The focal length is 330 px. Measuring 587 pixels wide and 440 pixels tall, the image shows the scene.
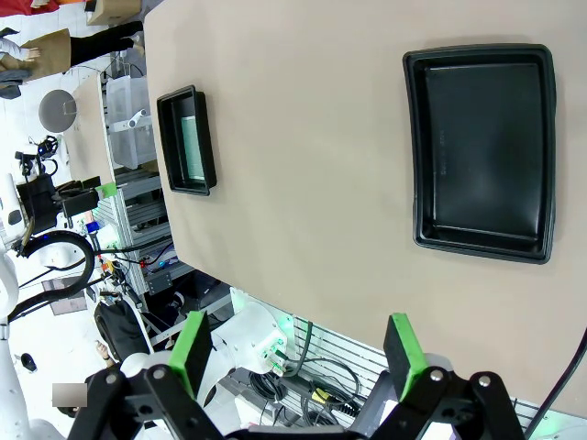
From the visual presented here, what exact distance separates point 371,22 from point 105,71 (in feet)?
10.646

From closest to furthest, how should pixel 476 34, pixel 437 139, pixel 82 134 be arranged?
pixel 476 34
pixel 437 139
pixel 82 134

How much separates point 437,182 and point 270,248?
0.296m

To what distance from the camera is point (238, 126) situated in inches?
19.06

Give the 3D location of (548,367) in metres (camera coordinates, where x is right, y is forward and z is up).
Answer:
(0.293, 0.268, -0.158)

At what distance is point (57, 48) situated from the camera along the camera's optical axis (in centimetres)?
163.5

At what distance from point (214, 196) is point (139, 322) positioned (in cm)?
139.3

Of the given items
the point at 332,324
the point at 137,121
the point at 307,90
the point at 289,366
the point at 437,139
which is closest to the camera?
the point at 437,139

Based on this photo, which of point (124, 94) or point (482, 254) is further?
point (124, 94)

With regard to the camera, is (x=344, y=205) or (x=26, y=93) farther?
(x=26, y=93)

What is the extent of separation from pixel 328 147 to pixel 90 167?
1.704 metres

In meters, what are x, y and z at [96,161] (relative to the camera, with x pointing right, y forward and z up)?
(-1.026, 1.484, 0.352)

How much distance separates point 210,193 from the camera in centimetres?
59.3

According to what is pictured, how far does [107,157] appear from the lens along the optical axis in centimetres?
134.7

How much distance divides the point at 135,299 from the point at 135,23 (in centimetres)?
220.4

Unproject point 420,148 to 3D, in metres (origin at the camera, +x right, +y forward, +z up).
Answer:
(0.119, 0.284, 0.075)

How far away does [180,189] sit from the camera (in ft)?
1.997

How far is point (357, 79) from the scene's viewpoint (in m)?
0.333

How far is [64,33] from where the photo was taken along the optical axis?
1.674 metres

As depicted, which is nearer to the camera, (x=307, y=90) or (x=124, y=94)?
(x=307, y=90)

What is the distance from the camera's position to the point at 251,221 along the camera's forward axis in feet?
1.758

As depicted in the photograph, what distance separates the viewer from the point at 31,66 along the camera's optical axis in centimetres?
154.2

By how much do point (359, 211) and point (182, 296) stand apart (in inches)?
93.45
